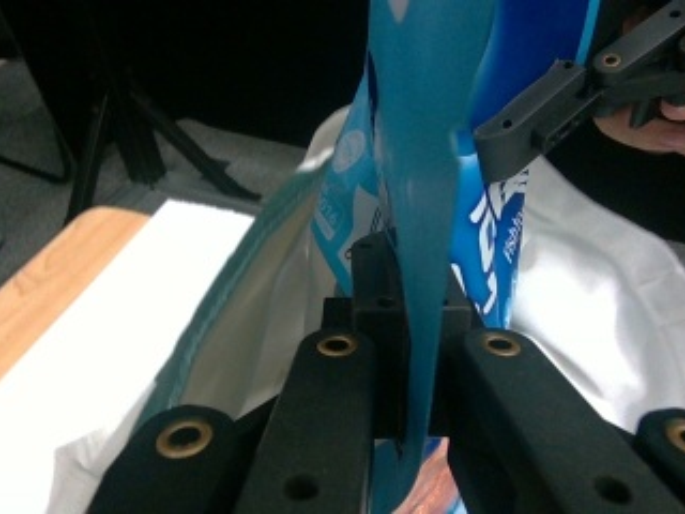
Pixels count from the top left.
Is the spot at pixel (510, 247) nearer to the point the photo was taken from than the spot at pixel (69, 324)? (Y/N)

Y.

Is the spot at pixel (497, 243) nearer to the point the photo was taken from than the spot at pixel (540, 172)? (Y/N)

Y.

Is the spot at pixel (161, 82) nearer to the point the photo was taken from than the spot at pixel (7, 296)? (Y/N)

N.

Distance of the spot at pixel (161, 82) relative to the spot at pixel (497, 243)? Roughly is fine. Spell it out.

One hundred thirty-eight centimetres.

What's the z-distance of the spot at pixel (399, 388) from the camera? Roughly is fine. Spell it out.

Eight centimetres.

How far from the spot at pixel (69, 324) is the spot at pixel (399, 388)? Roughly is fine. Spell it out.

Thirty-three centimetres.

